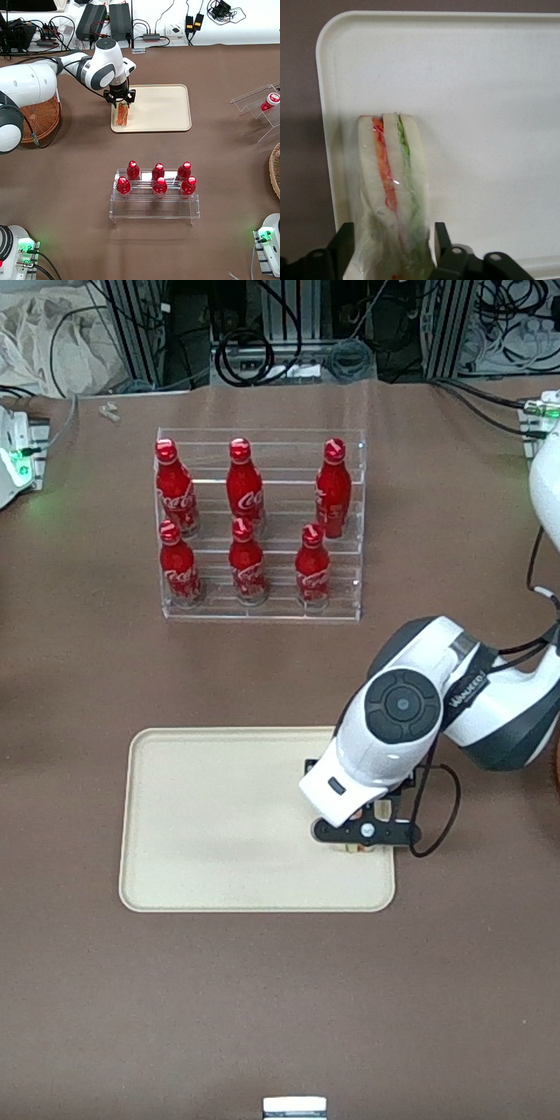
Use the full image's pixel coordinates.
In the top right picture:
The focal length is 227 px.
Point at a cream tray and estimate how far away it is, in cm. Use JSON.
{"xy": [498, 116], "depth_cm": 22.0}
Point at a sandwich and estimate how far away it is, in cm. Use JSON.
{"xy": [391, 175], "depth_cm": 15.7}
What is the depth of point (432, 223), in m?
0.234
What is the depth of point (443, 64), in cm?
20.5
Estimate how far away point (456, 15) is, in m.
0.195
